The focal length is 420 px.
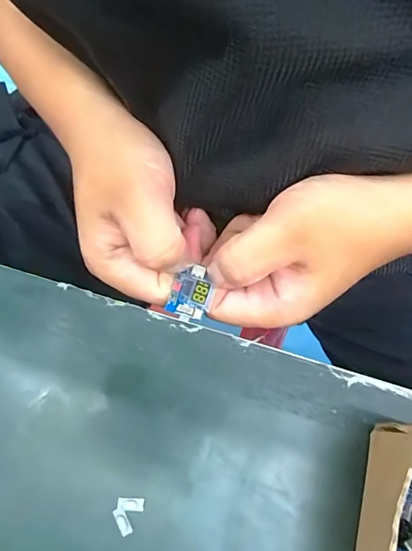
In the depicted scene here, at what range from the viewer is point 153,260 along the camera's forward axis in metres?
0.21

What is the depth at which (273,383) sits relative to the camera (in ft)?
0.70

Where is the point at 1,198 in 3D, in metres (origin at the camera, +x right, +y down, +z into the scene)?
(-0.150, -0.056, 0.308)

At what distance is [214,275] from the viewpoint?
229mm

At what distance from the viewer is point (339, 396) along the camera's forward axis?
0.702 feet

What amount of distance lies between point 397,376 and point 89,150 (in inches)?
14.60

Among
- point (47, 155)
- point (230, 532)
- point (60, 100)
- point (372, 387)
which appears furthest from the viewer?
point (47, 155)

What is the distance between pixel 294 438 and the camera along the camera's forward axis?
206mm

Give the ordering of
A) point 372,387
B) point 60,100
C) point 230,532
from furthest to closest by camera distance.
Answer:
1. point 60,100
2. point 372,387
3. point 230,532

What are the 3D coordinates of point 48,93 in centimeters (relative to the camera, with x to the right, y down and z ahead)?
(-9.2, -10.7, 24.6)

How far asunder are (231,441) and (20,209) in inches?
8.76

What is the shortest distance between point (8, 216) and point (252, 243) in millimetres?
192

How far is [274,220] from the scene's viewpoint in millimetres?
205

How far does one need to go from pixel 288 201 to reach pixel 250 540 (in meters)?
0.16

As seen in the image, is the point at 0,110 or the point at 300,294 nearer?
the point at 300,294

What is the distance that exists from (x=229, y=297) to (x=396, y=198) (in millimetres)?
102

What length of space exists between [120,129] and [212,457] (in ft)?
0.57

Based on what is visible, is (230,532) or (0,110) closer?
(230,532)

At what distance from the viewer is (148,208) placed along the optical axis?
0.21 meters

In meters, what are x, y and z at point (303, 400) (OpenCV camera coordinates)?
(0.049, 0.063, 0.213)

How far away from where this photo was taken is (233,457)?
0.20m

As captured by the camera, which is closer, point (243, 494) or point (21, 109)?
point (243, 494)

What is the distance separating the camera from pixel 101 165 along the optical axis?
0.731 ft
